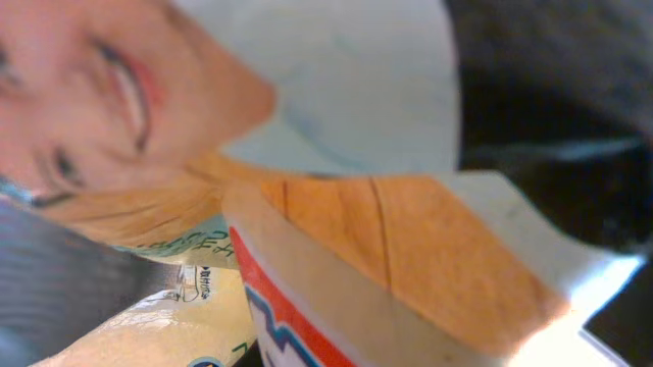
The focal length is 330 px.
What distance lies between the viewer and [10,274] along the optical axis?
12.43 inches
